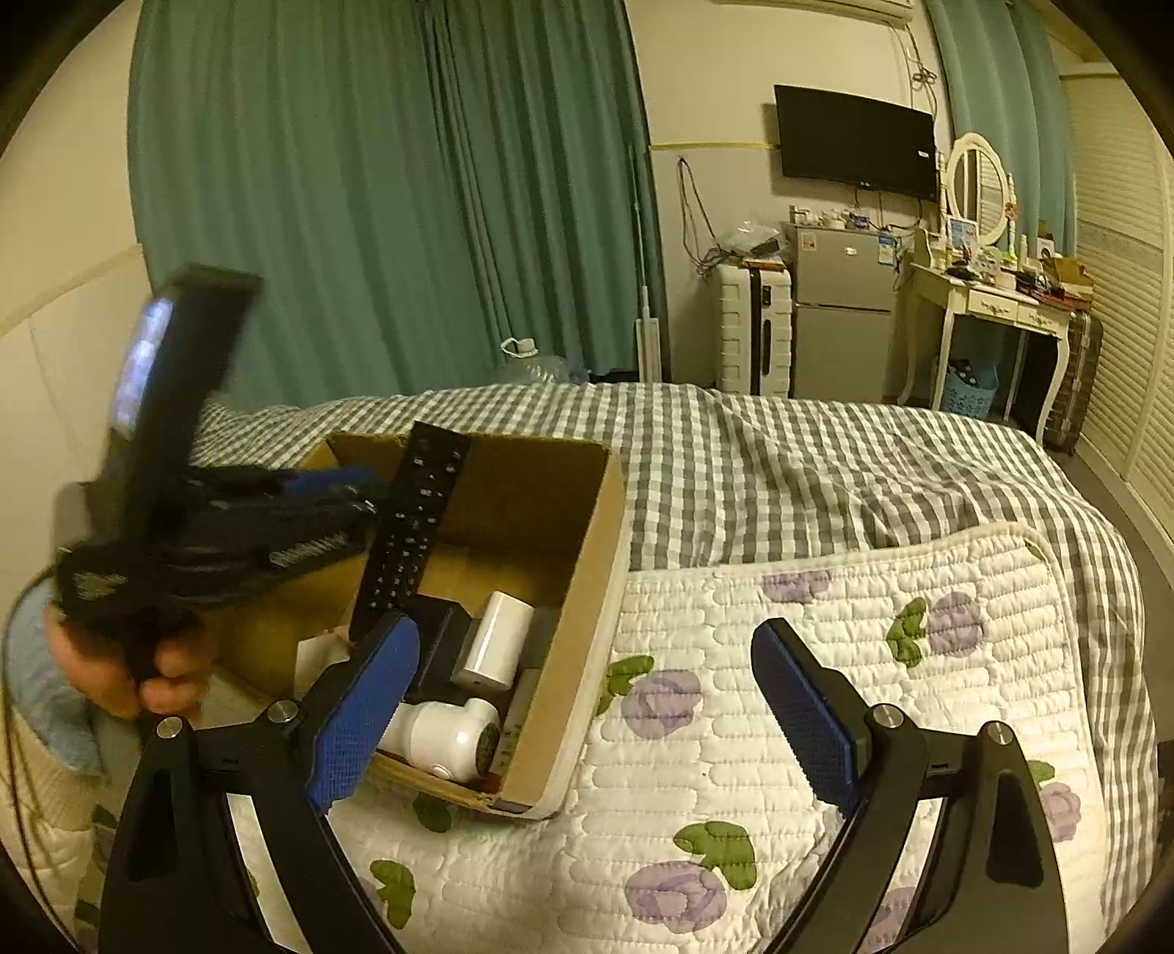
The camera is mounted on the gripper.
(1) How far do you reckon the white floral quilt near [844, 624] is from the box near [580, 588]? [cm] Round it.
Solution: 17 centimeters
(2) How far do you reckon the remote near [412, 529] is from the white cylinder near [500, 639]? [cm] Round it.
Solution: 8 centimeters
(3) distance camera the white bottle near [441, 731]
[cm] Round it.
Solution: 20 centimeters
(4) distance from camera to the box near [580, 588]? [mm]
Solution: 186 millimeters
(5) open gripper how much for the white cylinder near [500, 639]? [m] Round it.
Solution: 0.03 meters
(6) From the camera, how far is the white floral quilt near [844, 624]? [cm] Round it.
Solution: 23 centimeters
